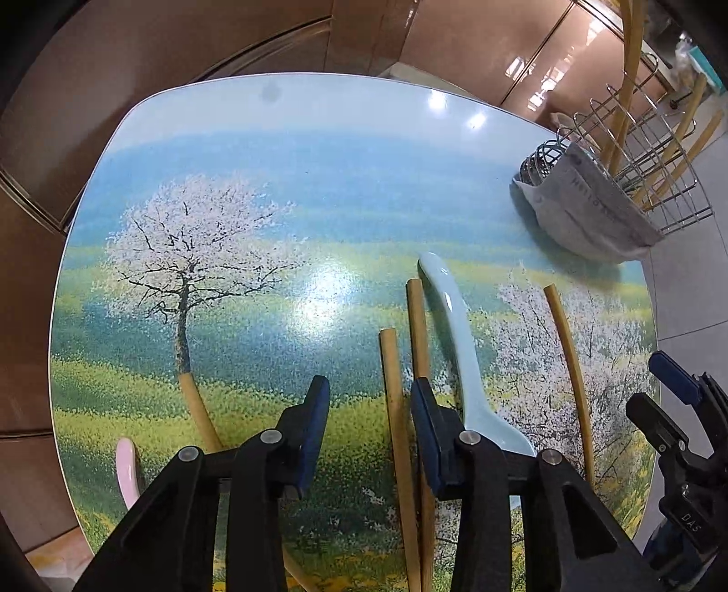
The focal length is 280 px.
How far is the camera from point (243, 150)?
152 mm

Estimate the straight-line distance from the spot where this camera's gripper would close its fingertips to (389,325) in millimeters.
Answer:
32

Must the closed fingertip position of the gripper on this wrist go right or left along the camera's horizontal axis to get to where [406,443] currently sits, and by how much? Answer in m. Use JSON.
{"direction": "right", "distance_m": 0.019}

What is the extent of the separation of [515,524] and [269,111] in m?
0.346

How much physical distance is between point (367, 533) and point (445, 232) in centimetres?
18.3

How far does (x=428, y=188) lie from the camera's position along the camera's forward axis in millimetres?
172

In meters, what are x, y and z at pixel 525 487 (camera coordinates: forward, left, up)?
(0.060, -0.045, -0.052)

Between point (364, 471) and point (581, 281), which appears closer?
point (364, 471)

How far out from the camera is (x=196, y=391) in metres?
0.116

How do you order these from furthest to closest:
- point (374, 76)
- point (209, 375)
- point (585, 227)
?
point (374, 76), point (585, 227), point (209, 375)

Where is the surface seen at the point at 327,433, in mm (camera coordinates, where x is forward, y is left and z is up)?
(126, 20, -60)

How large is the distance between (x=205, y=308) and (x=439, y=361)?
12.6cm

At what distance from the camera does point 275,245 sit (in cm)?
14.2

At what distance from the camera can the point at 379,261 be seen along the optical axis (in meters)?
0.152

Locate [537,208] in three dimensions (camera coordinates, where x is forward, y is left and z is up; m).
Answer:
(0.171, -0.124, 0.075)

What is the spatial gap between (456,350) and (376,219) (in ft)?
0.283

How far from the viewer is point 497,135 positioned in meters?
0.210

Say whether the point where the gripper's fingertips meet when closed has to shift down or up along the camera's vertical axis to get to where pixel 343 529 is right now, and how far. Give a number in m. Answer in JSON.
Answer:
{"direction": "down", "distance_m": 0.081}

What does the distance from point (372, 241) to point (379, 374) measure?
0.072 meters

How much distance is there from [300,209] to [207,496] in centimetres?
14.4

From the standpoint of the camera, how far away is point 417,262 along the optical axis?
157 millimetres

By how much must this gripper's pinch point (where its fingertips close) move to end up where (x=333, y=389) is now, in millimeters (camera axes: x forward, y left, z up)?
(1, 17, -4)

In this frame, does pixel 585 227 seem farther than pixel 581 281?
No

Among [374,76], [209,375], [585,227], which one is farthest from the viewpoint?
[374,76]

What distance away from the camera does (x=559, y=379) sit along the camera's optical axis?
0.527 feet

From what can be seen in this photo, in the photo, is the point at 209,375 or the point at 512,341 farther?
the point at 512,341

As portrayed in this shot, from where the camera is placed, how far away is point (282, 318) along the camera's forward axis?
0.134m
